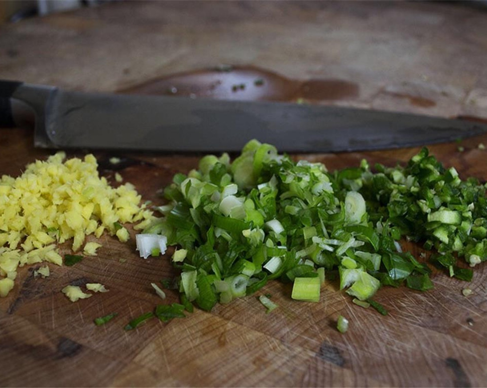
Between the scattered herb bit @ (169, 311) and point (306, 146), the one that comes first in depth is the scattered herb bit @ (169, 311).
The picture puts the chopped green onion @ (354, 207) at a depth of 36.1 cm.
Measured from the camera, the farther of point (111, 82) and point (73, 300) is point (111, 82).
The estimated distance from the chopped green onion @ (354, 207) to the scattered herb bit @ (169, 311) is 9.2 cm.
The camera sees point (80, 314) at a depth of 32.9 cm.
